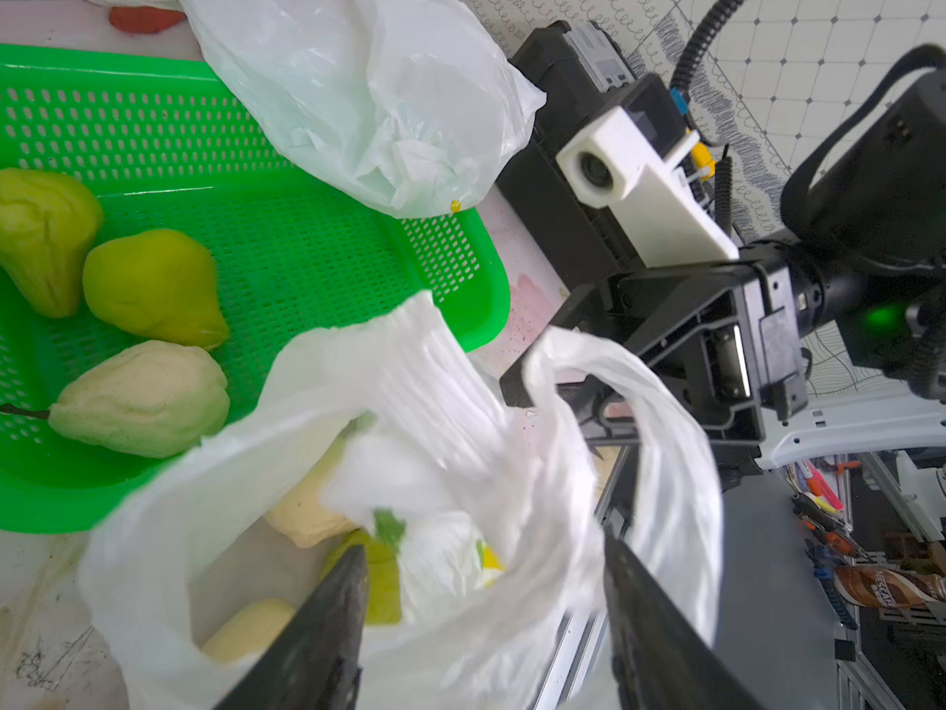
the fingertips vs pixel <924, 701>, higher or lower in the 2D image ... higher
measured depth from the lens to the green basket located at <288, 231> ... 398 millimetres
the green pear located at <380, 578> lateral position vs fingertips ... 70 millimetres left
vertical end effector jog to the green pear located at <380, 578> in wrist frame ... 171 millimetres down
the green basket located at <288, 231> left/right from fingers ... 191 millimetres left
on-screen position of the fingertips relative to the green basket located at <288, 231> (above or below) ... below
